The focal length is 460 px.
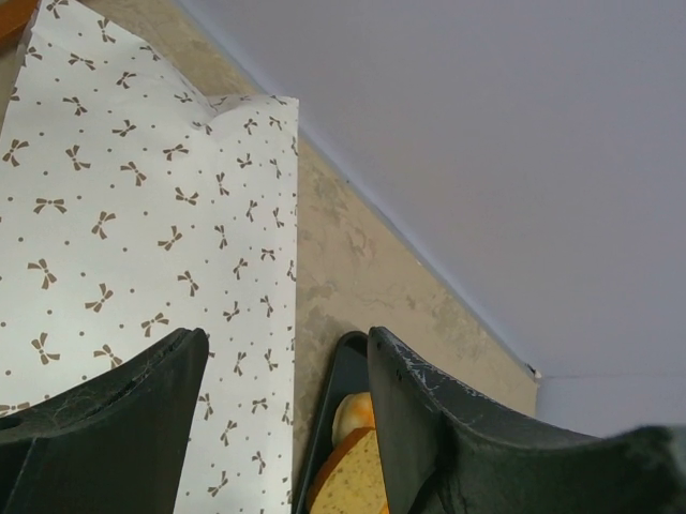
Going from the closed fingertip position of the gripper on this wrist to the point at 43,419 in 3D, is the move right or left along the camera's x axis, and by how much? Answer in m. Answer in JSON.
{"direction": "left", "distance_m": 0.030}

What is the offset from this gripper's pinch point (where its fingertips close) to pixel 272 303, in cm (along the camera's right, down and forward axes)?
(-3.9, 1.3, 22.9)

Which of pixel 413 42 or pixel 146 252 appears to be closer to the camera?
pixel 146 252

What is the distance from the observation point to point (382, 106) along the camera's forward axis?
1.743ft

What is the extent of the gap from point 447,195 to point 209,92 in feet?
1.05

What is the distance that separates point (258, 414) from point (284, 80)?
383 mm

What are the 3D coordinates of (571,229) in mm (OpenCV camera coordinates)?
(283, -34, 596)

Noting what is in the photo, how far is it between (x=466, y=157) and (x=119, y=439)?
1.744ft

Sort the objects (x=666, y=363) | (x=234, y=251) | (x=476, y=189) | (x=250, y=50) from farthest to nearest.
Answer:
(x=666, y=363), (x=476, y=189), (x=250, y=50), (x=234, y=251)

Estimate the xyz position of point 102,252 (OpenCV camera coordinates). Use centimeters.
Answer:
(-14.8, -0.3, 27.2)

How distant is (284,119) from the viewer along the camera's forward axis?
0.42 meters

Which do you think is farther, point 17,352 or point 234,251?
point 234,251

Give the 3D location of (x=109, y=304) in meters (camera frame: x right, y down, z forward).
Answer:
(-0.142, 0.029, 0.269)

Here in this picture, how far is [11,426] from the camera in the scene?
6.7 cm

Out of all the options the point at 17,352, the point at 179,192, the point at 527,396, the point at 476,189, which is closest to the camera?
the point at 17,352

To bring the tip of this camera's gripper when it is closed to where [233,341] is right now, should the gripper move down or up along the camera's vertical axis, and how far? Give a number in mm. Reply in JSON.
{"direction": "down", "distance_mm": 37}

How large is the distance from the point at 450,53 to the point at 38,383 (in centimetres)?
43.8

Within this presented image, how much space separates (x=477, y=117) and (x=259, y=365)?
1.137ft

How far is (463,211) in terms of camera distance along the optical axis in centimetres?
62.7

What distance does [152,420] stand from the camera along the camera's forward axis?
0.312ft

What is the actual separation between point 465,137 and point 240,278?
320mm

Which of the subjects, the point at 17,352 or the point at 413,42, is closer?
the point at 17,352

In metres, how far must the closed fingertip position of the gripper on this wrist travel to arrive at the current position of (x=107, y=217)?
0.19

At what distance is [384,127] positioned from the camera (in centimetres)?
55.5

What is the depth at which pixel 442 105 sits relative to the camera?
50.6 cm

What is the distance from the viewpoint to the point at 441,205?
24.76 inches

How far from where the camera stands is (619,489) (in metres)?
0.04
